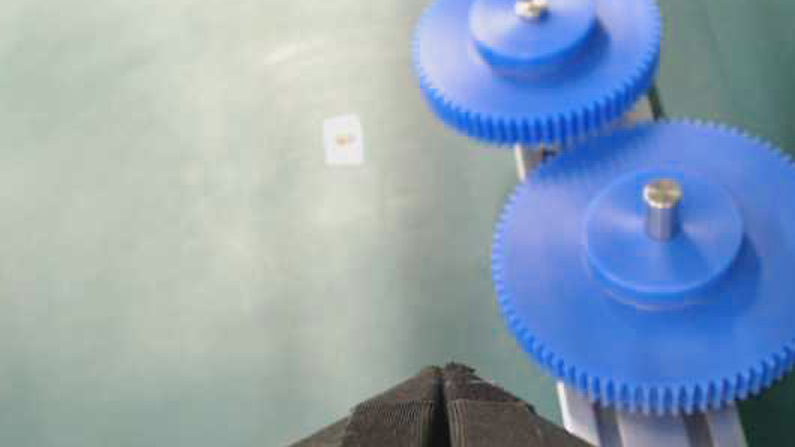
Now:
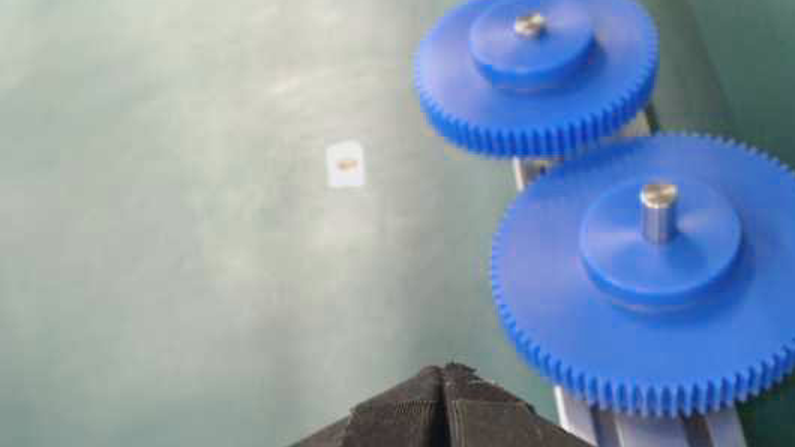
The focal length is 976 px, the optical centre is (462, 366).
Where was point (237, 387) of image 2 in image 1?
[239, 373]
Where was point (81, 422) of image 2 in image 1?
[85, 407]
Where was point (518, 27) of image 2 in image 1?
[519, 9]
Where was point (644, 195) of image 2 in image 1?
[647, 193]
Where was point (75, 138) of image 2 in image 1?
[68, 109]
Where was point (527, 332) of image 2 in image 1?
[530, 329]
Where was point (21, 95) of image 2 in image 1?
[11, 61]
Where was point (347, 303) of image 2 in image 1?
[347, 287]
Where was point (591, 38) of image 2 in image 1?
[594, 22]
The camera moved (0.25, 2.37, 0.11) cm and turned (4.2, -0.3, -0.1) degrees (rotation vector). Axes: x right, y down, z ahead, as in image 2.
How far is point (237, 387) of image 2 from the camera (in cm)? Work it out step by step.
Match in image 1: (239, 373)
Lens distortion: small
Corrected for the turn = (239, 373) rotated by (-4.2, 0.3, 0.1) degrees = (244, 444)
Parallax in y = 444 - 387 = 57 px
Pixels from centre = 444 - 366 = 78 px
Depth = (focal length · move down - pixels from centre · move ahead) / parallax = (976 · 2.37 - 78 · 0.11) / 57 = (2313.12 - 8.58) / 57 = 2304.54 / 57 = 40.4 cm
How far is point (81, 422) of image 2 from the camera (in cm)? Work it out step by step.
Match in image 1: (85, 407)
Lens distortion: small
Corrected for the turn = (85, 407) rotated by (-4.2, 0.3, 0.1) degrees = (89, 478)
Parallax in y = 478 - 422 = 56 px
Pixels from centre = 478 - 366 = 112 px
Depth = (focal length · move down - pixels from centre · move ahead) / parallax = (976 · 2.37 - 112 · 0.11) / 56 = (2313.12 - 12.32) / 56 = 2300.8 / 56 = 41.1 cm
